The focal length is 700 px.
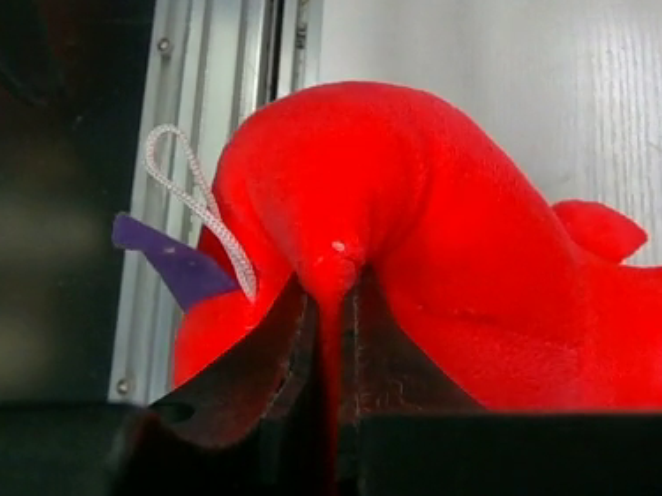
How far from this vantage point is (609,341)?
6.64 inches

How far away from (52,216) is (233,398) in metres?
0.472

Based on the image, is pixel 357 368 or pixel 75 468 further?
pixel 357 368

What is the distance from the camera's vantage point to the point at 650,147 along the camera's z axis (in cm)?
39.1

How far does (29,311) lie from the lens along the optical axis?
0.505 metres

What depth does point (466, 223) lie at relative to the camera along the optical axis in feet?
0.506

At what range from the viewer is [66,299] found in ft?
1.629

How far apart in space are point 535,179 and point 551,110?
0.145 feet

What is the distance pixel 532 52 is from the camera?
42.2 cm

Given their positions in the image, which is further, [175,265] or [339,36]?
[339,36]

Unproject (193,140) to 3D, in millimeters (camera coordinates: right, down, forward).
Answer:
(-95, -75, 486)

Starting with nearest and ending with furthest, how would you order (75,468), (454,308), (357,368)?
(75,468) → (357,368) → (454,308)

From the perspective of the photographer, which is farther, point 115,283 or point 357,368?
point 115,283

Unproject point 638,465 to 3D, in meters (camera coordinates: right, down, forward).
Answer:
(0.014, 0.010, 0.032)

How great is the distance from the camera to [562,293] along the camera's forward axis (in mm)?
163

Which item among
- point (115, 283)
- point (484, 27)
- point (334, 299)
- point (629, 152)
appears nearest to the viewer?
point (334, 299)

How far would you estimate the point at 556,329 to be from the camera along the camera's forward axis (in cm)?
16.1

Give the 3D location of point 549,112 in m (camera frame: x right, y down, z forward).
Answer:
(0.133, -0.082, 0.413)

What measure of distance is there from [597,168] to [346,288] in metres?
0.317

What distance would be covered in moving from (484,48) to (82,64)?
301 mm

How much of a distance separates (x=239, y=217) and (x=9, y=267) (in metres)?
0.417

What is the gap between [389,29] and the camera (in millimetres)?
454

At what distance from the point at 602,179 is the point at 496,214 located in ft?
0.887
